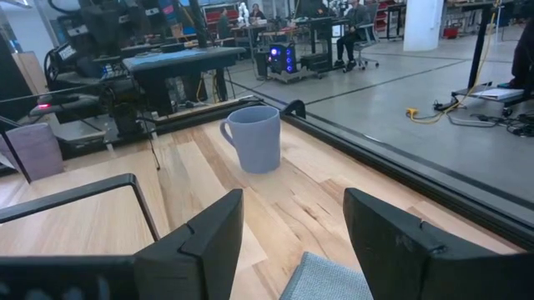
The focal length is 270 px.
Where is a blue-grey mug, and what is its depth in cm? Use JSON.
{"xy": [254, 137], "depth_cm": 44.1}
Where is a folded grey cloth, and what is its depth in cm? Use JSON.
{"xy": [329, 279], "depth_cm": 25.1}
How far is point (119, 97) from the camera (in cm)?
65.0
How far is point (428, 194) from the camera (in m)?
0.369
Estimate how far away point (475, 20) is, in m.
5.877
